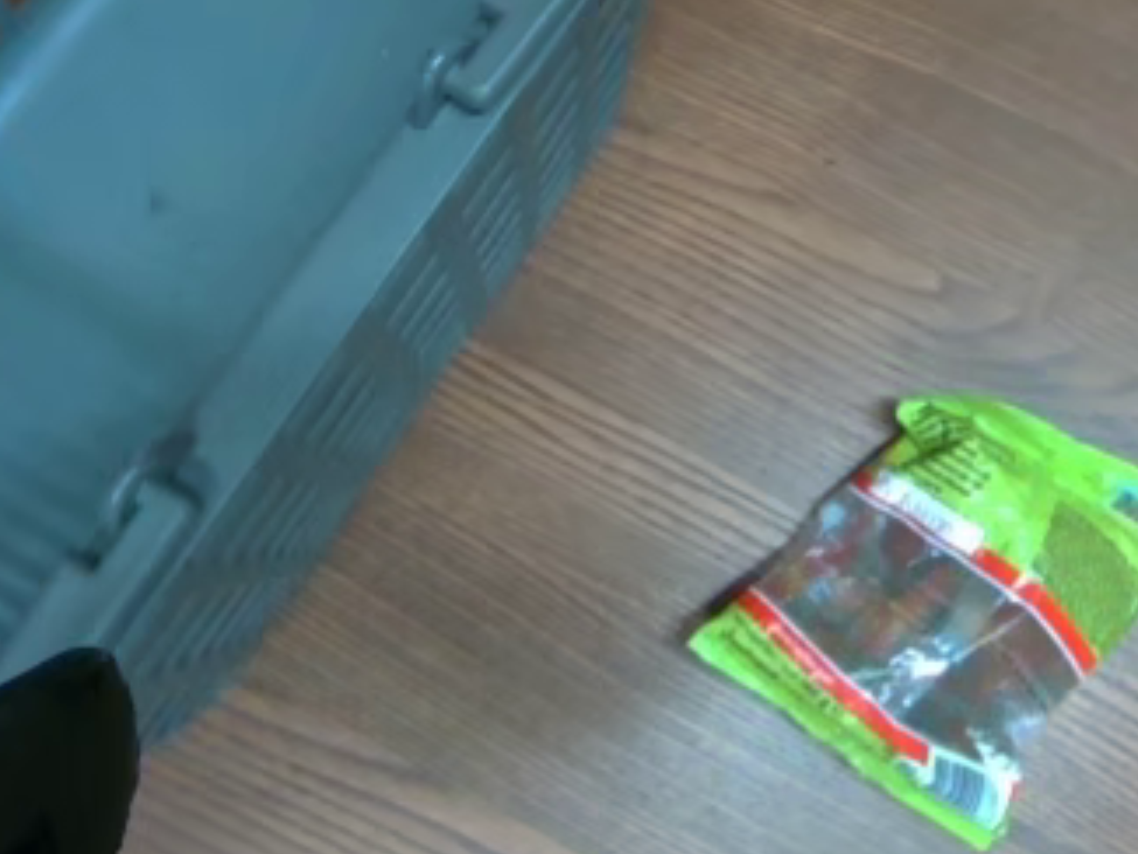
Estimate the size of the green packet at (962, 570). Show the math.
Actual span ≈ 15.6 cm
Edge pixels: (838, 748), (1059, 433)
Span in pixels = √((1059 − 838)² + (748 − 433)²) = 385 px
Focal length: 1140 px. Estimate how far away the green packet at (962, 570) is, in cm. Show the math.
Distance from the camera = focal length × actual span ÷ span in pixels = 1140 × 15.6 ÷ 385 = 46.2 cm
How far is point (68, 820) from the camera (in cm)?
8.6
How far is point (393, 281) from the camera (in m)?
0.226
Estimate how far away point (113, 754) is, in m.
0.092
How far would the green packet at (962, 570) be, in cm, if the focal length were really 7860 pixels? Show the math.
Distance from the camera = focal length × actual span ÷ span in pixels = 7860 × 15.6 ÷ 385 = 318.5 cm
